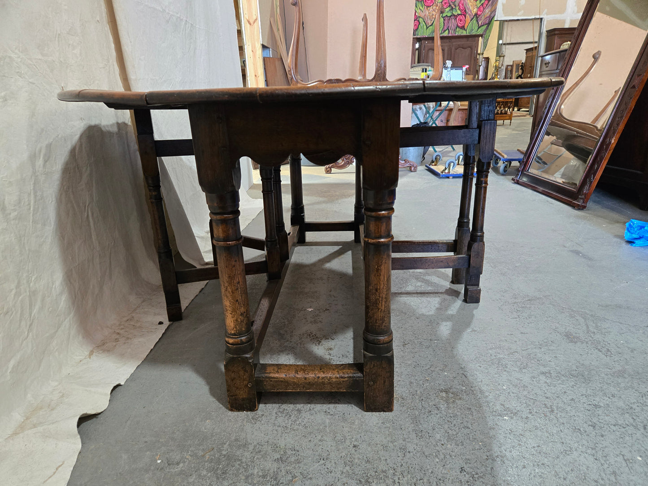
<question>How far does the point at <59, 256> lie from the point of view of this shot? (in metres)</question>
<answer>1.72</answer>
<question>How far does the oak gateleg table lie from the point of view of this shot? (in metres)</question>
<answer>1.34</answer>
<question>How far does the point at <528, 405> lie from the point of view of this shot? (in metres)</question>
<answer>1.47</answer>
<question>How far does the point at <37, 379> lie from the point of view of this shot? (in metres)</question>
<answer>1.56</answer>
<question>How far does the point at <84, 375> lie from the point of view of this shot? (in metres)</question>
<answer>1.67</answer>
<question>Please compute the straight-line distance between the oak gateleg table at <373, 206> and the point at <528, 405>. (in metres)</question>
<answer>0.81</answer>
